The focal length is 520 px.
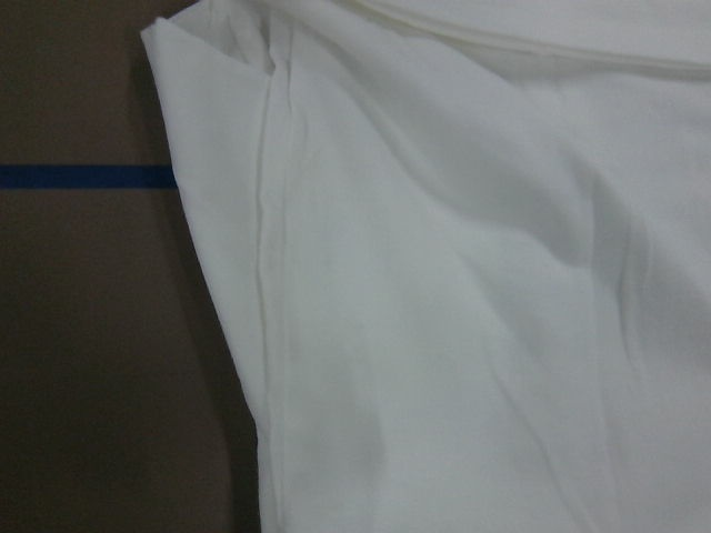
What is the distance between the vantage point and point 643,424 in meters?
0.240

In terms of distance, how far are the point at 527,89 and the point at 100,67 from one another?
0.646 feet

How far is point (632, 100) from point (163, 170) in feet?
0.773

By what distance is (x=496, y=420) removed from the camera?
0.744 feet

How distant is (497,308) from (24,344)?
19.5cm

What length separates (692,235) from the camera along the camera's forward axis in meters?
0.258

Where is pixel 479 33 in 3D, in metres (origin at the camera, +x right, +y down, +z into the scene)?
(0.061, -0.117, 0.256)

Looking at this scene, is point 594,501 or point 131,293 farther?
point 594,501

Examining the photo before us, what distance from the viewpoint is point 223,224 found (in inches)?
8.45

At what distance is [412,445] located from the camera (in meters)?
0.217

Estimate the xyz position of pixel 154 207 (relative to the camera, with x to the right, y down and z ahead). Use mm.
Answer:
(-83, -26, 214)

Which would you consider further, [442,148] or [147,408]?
[442,148]

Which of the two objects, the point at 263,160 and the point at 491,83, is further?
the point at 491,83

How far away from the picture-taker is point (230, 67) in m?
0.227

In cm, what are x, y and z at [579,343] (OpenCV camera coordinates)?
(10.3, 3.4, 23.9)

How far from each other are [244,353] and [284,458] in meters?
0.045

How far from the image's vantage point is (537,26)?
26.4 centimetres

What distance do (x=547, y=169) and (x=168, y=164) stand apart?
0.169 meters

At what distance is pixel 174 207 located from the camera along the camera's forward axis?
0.215 m

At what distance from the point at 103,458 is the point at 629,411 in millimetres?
227

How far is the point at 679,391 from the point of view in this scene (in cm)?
24.6
